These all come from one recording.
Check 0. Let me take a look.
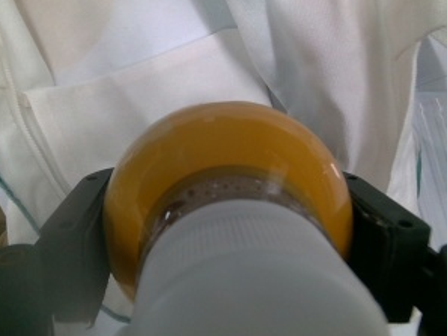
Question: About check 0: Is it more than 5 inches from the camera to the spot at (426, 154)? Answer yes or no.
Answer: Yes.

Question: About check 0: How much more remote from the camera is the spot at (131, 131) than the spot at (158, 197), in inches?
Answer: 5.6

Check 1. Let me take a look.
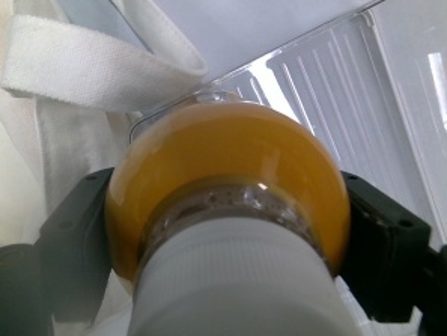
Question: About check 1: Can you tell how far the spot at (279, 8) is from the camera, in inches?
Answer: 8.2

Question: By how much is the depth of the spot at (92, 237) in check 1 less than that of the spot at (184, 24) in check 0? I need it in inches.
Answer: 5.3

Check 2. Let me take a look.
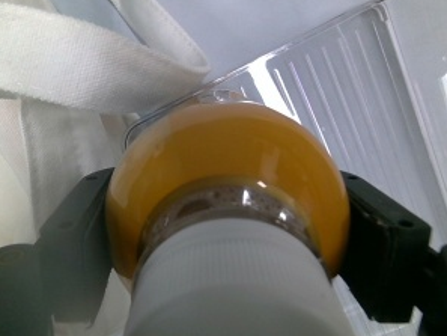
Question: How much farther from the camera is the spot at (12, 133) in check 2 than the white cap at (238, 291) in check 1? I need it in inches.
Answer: 3.1

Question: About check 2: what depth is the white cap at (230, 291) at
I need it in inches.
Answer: 2.0

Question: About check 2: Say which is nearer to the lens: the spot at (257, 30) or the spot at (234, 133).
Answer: spot at (234, 133)

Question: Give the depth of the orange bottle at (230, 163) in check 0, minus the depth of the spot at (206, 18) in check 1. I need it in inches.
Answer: -5.2

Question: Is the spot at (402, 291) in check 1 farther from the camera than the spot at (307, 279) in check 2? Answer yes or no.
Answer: Yes.

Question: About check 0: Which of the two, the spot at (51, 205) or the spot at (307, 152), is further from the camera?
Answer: spot at (51, 205)

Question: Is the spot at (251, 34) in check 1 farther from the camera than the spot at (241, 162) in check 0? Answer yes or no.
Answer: Yes.

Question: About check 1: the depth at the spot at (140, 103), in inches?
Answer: 4.7

